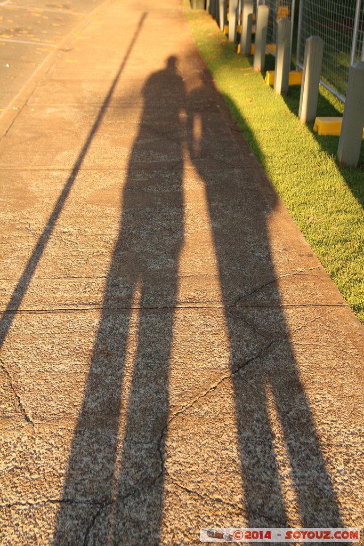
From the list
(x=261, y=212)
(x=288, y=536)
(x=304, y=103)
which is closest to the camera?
(x=288, y=536)

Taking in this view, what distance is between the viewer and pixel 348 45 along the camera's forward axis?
845 centimetres

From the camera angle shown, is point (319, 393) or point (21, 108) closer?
point (319, 393)

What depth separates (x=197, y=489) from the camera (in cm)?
233

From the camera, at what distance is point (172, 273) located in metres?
3.95

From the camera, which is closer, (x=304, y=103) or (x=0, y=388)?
(x=0, y=388)

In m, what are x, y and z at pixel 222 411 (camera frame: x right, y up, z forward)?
(0.20, -0.70, 2.73)

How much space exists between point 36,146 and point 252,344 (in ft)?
15.0

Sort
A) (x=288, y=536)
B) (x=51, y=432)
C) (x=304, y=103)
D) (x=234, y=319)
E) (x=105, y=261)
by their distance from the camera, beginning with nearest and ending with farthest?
(x=288, y=536), (x=51, y=432), (x=234, y=319), (x=105, y=261), (x=304, y=103)

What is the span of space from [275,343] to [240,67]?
8776mm

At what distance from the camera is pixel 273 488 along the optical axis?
234 centimetres

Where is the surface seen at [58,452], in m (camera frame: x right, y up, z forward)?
(-0.58, -0.84, 2.52)

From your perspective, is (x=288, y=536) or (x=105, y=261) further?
(x=105, y=261)

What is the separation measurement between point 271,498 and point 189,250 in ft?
7.55

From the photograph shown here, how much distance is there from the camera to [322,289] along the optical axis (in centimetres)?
373

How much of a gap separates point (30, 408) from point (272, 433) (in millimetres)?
1229

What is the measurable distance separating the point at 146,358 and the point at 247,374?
58 centimetres

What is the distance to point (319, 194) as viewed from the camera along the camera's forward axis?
5.18 meters

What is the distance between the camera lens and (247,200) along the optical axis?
5.16 m

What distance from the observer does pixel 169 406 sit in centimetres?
276

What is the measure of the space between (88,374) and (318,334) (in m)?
1.40

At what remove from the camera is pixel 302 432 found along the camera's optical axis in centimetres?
262

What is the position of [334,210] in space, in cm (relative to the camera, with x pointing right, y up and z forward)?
(137, 56, 486)
